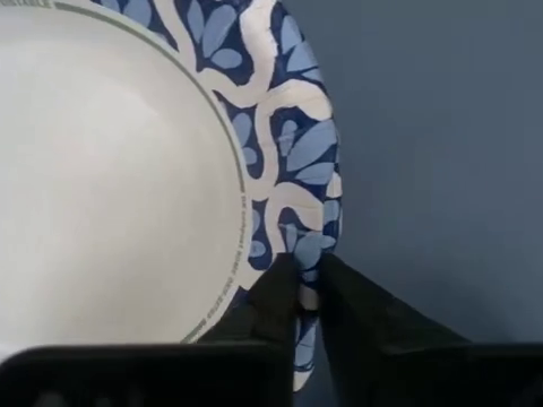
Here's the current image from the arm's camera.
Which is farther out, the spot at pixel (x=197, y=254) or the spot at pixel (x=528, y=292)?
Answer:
The spot at pixel (x=528, y=292).
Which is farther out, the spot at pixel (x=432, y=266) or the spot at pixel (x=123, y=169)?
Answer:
The spot at pixel (x=432, y=266).
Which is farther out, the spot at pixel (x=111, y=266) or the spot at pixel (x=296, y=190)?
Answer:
The spot at pixel (x=111, y=266).
